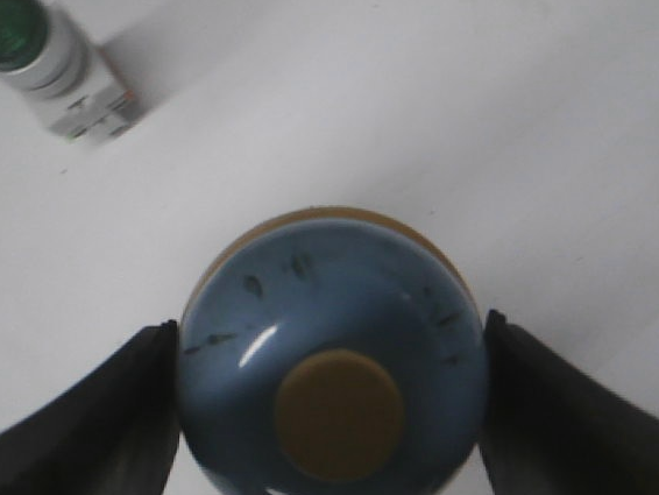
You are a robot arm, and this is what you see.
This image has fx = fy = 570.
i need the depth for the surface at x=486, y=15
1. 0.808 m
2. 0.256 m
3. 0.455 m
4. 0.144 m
2.
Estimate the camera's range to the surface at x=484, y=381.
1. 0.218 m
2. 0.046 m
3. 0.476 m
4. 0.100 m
4.
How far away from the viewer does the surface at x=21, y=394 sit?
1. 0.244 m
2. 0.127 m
1.
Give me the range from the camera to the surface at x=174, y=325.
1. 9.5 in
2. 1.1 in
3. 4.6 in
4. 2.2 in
3.
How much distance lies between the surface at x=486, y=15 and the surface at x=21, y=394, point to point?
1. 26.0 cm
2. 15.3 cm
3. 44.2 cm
1.
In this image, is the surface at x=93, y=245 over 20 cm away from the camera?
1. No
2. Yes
2.
